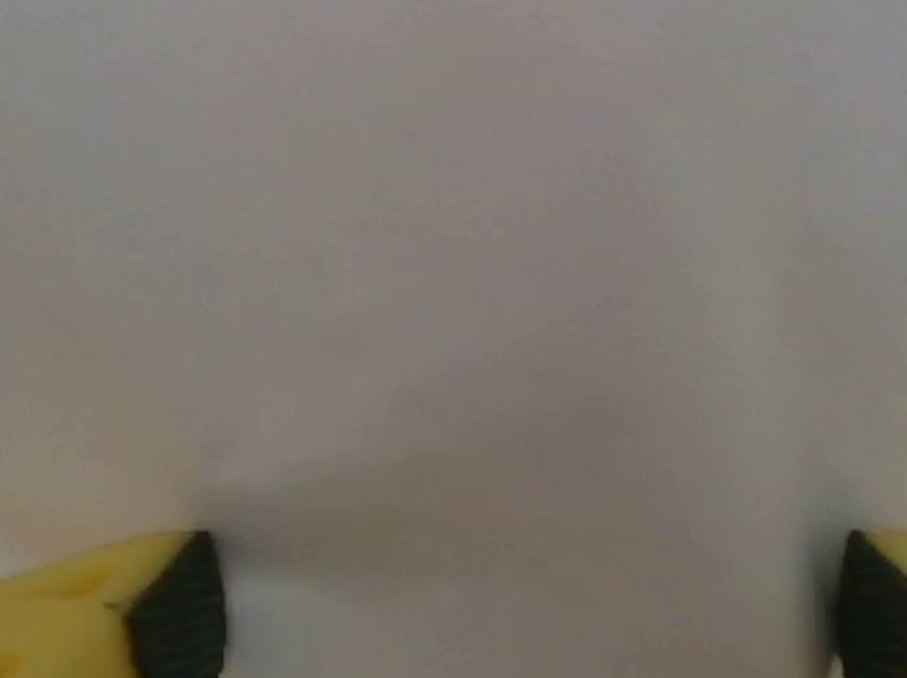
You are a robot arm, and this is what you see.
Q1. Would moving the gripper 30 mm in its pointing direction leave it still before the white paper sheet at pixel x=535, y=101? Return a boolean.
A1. false

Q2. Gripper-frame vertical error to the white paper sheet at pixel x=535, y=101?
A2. up 41 mm

